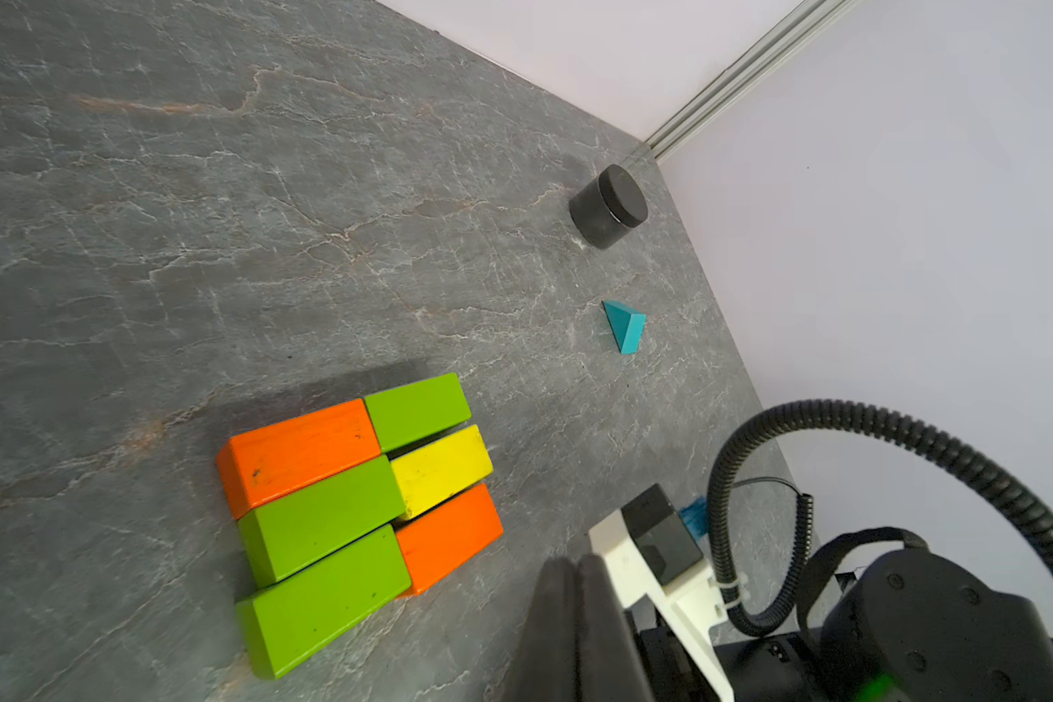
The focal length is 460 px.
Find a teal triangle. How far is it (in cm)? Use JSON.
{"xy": [625, 320], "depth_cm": 47.0}
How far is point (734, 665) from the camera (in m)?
0.21
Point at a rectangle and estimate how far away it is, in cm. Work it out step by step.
Position in the image: (300, 613)
Edges: (306, 569), (340, 634)
Apparent span = sqrt((340 - 306)^2 + (634 - 569)^2) = 73 px
Actual span ≈ 2.9 cm
Depth = focal length * actual span / apparent span = 460 * 2.9 / 73 = 18.3 cm
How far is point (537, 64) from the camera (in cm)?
58.5
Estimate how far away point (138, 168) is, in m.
0.24
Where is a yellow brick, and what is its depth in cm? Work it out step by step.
Position in the image: (444, 467)
Edges: (400, 490), (486, 451)
Apparent span = sqrt((486 - 400)^2 + (490 - 451)^2) = 94 px
Actual span ≈ 5.4 cm
Depth = focal length * actual span / apparent span = 460 * 5.4 / 94 = 26.4 cm
